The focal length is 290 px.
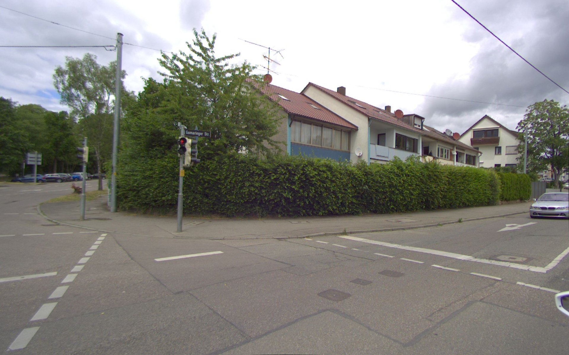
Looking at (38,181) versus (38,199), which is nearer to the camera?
(38,199)

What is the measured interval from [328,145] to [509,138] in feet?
132

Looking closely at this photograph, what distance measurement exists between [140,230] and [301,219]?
611cm

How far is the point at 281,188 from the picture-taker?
1304cm

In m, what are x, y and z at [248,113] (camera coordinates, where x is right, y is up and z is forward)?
(-1.81, 3.03, 13.86)

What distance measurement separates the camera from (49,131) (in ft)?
194

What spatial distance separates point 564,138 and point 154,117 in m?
55.1

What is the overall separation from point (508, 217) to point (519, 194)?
15.7 m

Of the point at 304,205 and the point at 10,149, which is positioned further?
the point at 10,149

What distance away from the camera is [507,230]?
10339mm

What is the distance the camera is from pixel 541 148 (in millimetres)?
39806

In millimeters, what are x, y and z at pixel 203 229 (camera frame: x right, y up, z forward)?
(-2779, -1618, 9782)

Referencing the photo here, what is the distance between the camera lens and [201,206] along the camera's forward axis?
13.1 m

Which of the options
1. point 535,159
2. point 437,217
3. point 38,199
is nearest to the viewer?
point 437,217

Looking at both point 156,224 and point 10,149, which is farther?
point 10,149

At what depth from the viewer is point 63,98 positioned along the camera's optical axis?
2820cm

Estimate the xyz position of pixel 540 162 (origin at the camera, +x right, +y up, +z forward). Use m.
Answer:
(35.91, 2.33, 41.24)

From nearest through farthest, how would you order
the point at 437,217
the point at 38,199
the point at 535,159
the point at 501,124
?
the point at 437,217, the point at 38,199, the point at 535,159, the point at 501,124

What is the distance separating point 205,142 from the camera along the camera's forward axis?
12.9m

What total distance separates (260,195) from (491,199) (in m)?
20.3

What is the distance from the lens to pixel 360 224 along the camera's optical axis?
1122cm

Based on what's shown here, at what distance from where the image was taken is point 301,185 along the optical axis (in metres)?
13.3

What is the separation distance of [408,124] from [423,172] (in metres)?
13.5
